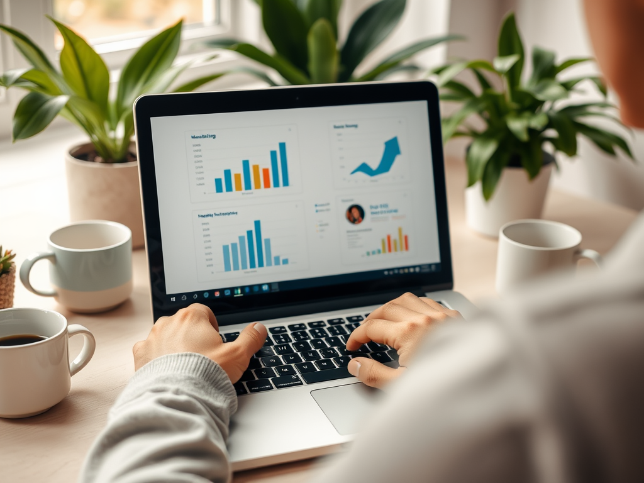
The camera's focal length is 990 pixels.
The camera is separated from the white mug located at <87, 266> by 101.1 cm.
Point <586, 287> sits 55.4 cm from the camera.
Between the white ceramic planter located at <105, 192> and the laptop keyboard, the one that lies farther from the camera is the white ceramic planter.
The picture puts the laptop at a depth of 102.3 cm.
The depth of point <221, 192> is 99.7 cm.
